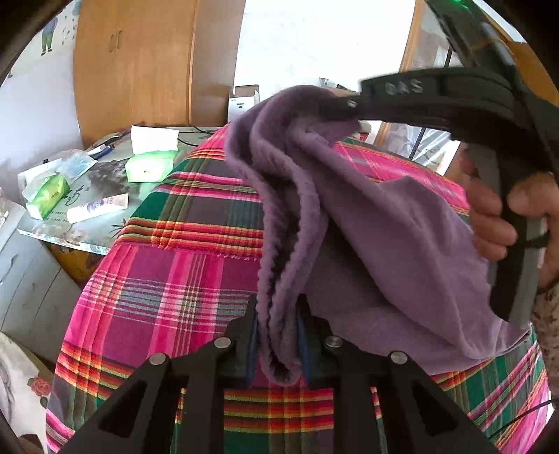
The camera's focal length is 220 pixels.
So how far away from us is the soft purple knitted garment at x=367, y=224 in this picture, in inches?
5.3 inches
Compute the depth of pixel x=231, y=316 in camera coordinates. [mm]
137 millimetres
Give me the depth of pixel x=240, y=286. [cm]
15.4 centimetres
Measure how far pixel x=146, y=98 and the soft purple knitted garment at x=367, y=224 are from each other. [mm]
1014 millimetres
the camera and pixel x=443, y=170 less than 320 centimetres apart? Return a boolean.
true
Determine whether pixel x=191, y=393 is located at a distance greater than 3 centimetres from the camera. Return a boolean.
true
